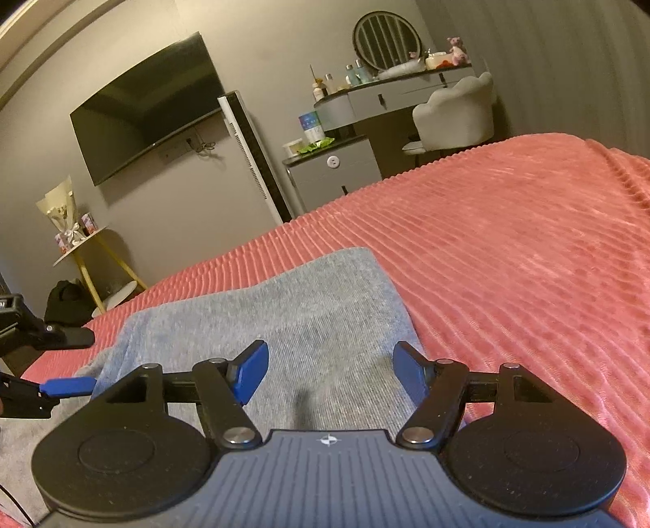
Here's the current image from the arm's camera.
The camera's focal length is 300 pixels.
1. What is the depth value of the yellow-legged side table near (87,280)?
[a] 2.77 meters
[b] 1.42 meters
[b]
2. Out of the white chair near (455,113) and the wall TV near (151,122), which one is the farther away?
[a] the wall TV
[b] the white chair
[a]
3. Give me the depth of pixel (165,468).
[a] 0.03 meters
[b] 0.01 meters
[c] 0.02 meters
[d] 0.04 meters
[d]
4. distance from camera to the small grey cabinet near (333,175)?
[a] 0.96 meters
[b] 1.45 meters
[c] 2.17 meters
[b]
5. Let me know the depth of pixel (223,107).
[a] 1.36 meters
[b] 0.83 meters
[a]
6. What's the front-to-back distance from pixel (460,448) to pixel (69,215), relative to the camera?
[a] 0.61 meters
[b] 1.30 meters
[b]
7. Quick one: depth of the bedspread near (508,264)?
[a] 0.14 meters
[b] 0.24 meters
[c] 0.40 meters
[b]
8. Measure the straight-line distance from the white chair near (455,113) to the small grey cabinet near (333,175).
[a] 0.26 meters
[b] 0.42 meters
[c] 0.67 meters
[c]
